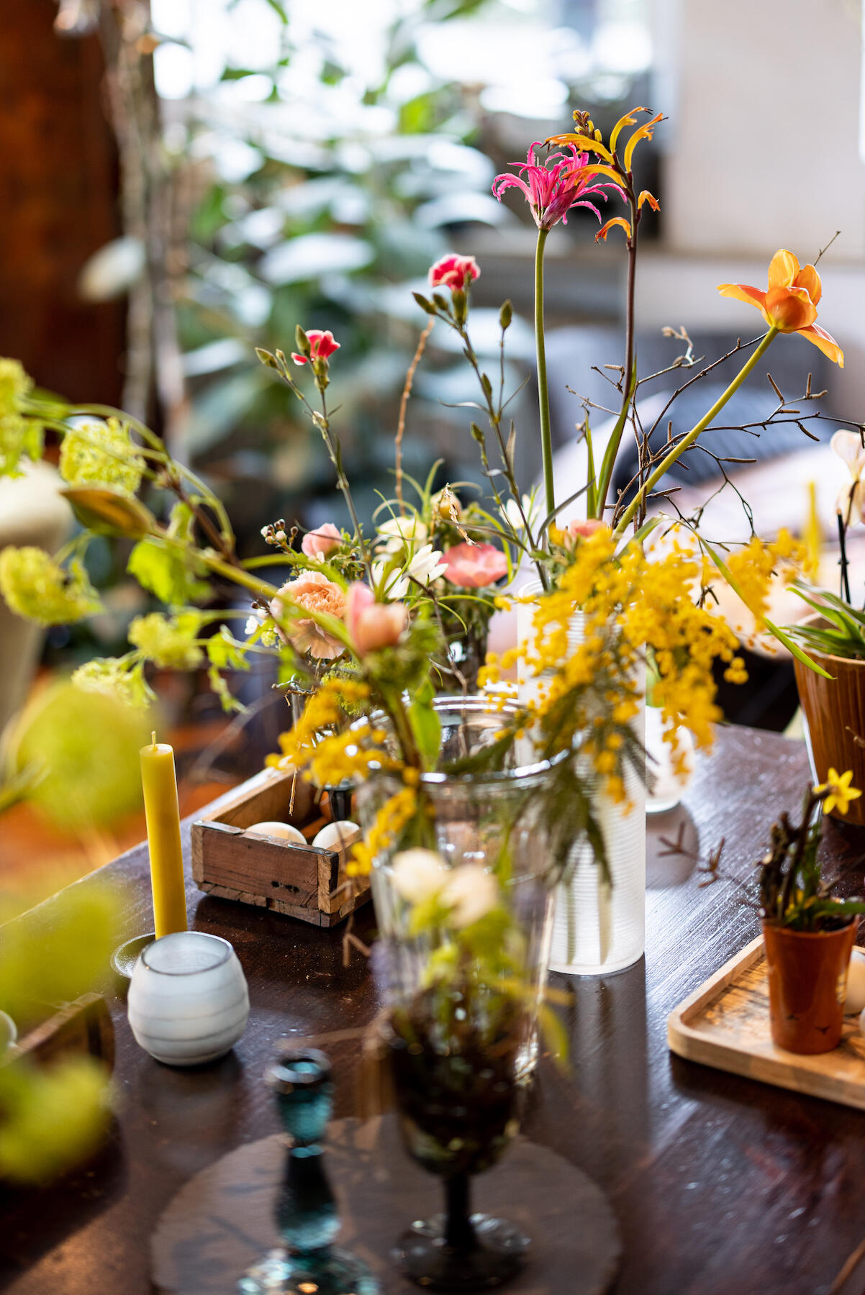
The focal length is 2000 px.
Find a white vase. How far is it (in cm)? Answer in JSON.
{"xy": [587, 893], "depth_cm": 138.2}
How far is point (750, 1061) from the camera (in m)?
1.29
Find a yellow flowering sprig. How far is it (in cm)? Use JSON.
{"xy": [625, 636], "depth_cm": 119.2}
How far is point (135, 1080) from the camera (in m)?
1.31
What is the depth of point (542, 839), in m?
1.17
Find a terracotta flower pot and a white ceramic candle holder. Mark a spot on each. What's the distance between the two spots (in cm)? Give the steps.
Terracotta flower pot: pixel (807, 985), depth ≈ 127.6 cm
White ceramic candle holder: pixel (188, 998), depth ≈ 129.5 cm
Difference in the image plane ≈ 39.7 cm
Depth difference = 129.5 - 127.6 = 1.9 cm
Total distance = sqrt(difference in the image plane^2 + depth difference^2) = sqrt(39.7^2 + 1.9^2) = 39.7 cm
